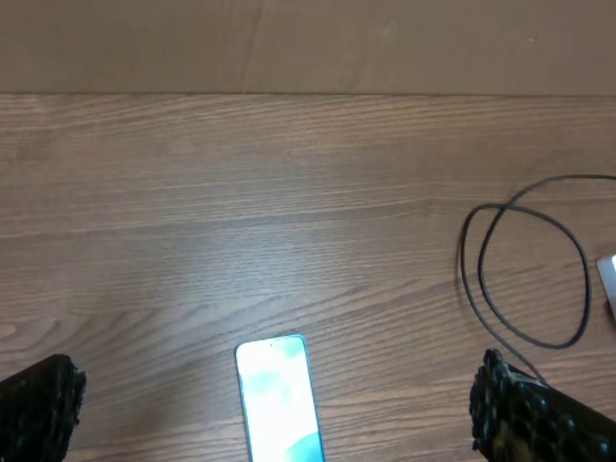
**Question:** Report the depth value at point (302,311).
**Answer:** Looks like 0.473m.

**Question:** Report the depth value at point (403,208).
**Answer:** Looks like 0.545m.

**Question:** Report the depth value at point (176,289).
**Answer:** Looks like 0.440m.

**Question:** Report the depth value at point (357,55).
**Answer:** Looks like 0.496m.

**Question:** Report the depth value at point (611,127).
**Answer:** Looks like 0.691m.

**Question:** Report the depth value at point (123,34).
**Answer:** Looks like 0.398m.

